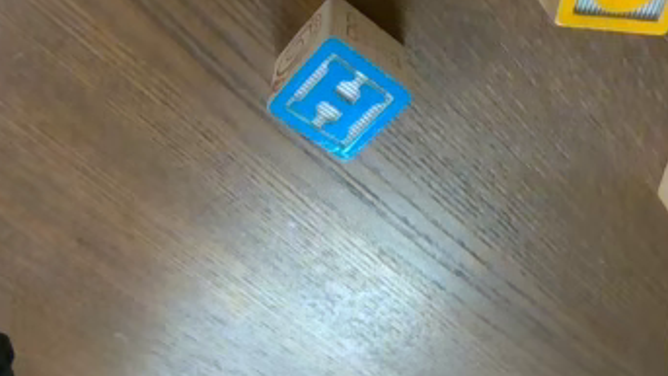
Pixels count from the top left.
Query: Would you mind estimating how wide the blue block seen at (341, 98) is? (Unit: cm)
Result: It measures about 3.0 centimeters.
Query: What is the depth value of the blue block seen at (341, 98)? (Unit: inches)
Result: The blue block seen at (341, 98) sits about 6.9 inches away.
